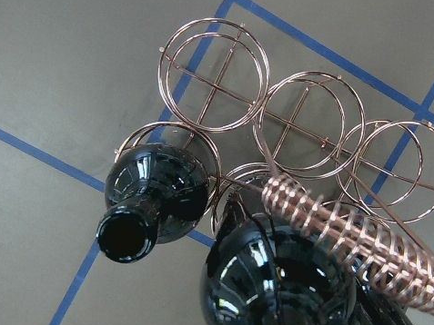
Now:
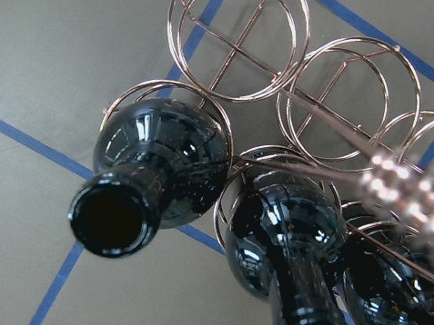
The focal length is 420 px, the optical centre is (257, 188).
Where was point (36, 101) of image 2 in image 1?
[57, 126]
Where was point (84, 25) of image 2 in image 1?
[97, 62]
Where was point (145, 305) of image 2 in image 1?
[153, 300]
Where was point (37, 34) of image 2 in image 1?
[58, 70]
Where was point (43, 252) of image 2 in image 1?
[63, 257]
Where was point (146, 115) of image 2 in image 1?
moved
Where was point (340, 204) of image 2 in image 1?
hidden
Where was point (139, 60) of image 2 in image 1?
[144, 89]
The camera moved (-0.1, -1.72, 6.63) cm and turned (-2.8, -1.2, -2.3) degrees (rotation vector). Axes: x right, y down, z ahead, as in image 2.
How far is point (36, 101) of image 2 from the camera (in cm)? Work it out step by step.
In image 1: (57, 126)
Lens distortion: small
Without the rotation = (57, 126) rotated by (2.8, 1.2, 2.3) degrees = (69, 98)
Parallax in x = 69 - 36 = 33 px
Pixels from centre = 69 - 257 = -188 px
Depth = (focal length * move right - pixels from centre * move ahead) / parallax = (420 * (-0.1) - (-188) * 6.63) / 33 = (-42 - (-1246.44)) / 33 = 1204.44 / 33 = 36.5 cm
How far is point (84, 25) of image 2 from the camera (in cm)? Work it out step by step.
In image 1: (97, 62)
Lens distortion: small
Without the rotation = (97, 62) rotated by (2.8, 1.2, 2.3) degrees = (110, 34)
Parallax in x = 110 - 84 = 26 px
Pixels from centre = 110 - 257 = -147 px
Depth = (focal length * move right - pixels from centre * move ahead) / parallax = (420 * (-0.1) - (-147) * 6.63) / 26 = (-42 - (-974.61)) / 26 = 932.61 / 26 = 35.9 cm
